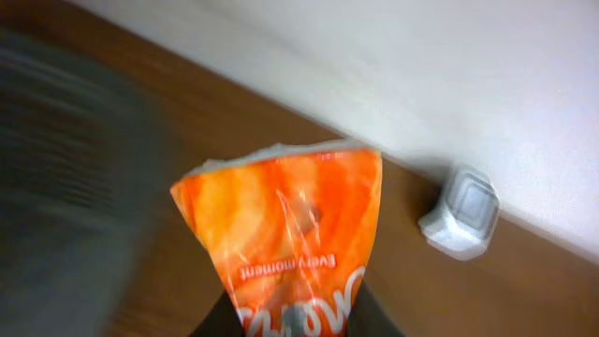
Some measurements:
**Question:** What distance is the spot at pixel (561,192) from the camera at in cm?
**Answer:** 55.4 centimeters

**Question:** how far away is the orange snack packet at (290,225) from the camera in this shot
[cm]
**Answer:** 6.6 centimeters

**Question:** Say the depth of the spot at pixel (395,91). [cm]
**Answer:** 47.6 centimeters

**Question:** Can you measure the orange snack packet at (290,225) to the spot at pixel (241,114) in cm?
**Answer:** 49.9 centimeters

**Question:** Answer this for the image: the spot at pixel (453,23) closer to the camera than the spot at pixel (285,167)?
**Answer:** No

**Question:** Which of the spot at pixel (276,168) and the spot at pixel (457,229) is the camera farther from?
**Answer:** The spot at pixel (457,229)

**Question:** Where along the depth axis is the spot at pixel (241,114), counting from the camera in cm?
**Answer:** 54.1 centimeters

**Question:** Can you measure the spot at pixel (285,167) to the spot at pixel (453,23) in cm?
**Answer:** 39.6 centimeters

